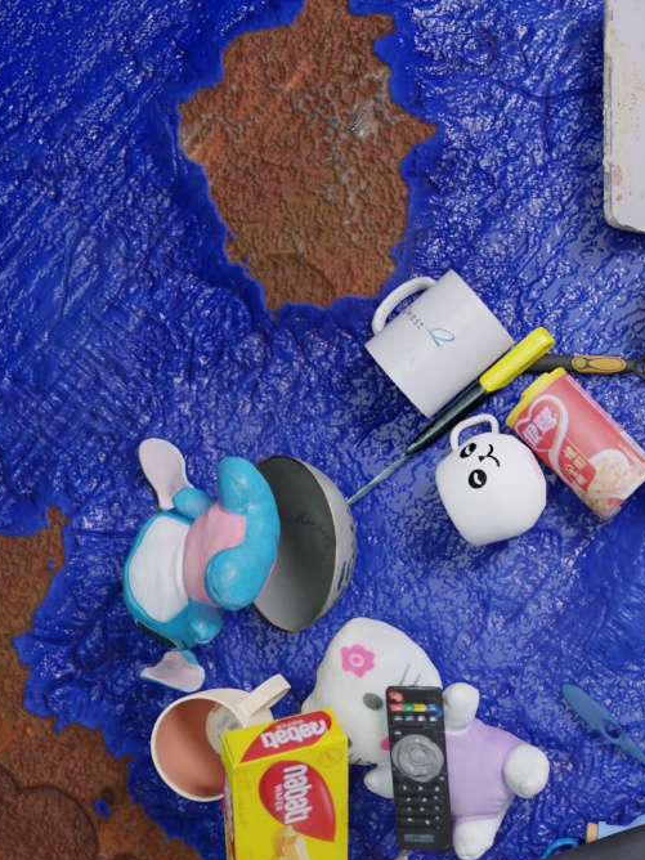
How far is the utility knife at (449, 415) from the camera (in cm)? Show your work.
Edges: (347, 500), (550, 333)
Actual size parallel to the image plane ~ 22.6 cm
Size in pixels = sqrt((550 - 347)**2 + (500 - 333)**2) = 263 px
Focal length ~ 1180 px
Depth = focal length * actual size / size in pixels = 1180 * 22.6 / 263 = 101.4 cm
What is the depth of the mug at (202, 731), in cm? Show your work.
Edges: (276, 674), (192, 800)
Actual size parallel to the image plane ~ 12.7 cm
Size in pixels = sqrt((276 - 192)**2 + (800 - 674)**2) = 151 px
Depth = focal length * actual size / size in pixels = 1180 * 12.7 / 151 = 99.2 cm
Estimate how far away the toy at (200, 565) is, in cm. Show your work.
Edges: (222, 459), (192, 692)
Actual size parallel to the image plane ~ 19.5 cm
Size in pixels = sqrt((222 - 192)**2 + (692 - 459)**2) = 235 px
Depth = focal length * actual size / size in pixels = 1180 * 19.5 / 235 = 97.9 cm
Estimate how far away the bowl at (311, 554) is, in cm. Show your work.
Edges: (294, 457), (293, 633)
Actual size parallel to the image plane ~ 14.9 cm
Size in pixels = sqrt((294 - 293)**2 + (633 - 457)**2) = 176 px
Depth = focal length * actual size / size in pixels = 1180 * 14.9 / 176 = 99.9 cm
